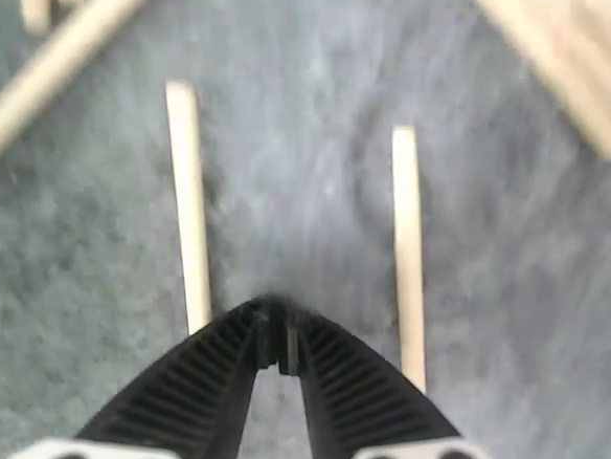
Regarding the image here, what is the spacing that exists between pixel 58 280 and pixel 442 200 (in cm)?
9.4

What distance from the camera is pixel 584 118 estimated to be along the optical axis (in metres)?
0.10

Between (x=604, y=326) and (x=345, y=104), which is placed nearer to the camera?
(x=345, y=104)

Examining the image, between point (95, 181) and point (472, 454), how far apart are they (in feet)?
0.30

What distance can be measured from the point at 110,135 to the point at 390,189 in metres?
0.06

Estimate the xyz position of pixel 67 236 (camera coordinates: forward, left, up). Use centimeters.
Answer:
(11.2, 5.6, -0.2)

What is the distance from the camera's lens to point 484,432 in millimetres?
132

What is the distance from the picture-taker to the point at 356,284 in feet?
0.38

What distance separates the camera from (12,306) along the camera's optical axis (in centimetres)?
12.0

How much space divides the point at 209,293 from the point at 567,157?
89 millimetres

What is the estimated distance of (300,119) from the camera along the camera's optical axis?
0.331 ft

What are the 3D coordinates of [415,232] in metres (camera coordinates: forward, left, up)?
(0.110, -0.026, -0.001)

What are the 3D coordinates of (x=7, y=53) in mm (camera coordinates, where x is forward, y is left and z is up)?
(97, 61, 36)

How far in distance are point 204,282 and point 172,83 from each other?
47 millimetres

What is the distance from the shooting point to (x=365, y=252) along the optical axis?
0.11m

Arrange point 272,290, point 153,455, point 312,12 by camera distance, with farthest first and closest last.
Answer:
point 272,290 > point 312,12 > point 153,455

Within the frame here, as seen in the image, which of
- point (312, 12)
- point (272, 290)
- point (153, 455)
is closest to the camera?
point (153, 455)

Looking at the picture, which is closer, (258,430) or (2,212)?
(2,212)

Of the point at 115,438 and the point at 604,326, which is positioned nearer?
the point at 115,438

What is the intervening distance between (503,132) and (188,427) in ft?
0.28

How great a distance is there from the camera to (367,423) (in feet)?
0.28

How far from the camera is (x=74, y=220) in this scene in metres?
0.11

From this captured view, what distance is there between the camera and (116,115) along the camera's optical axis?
101mm
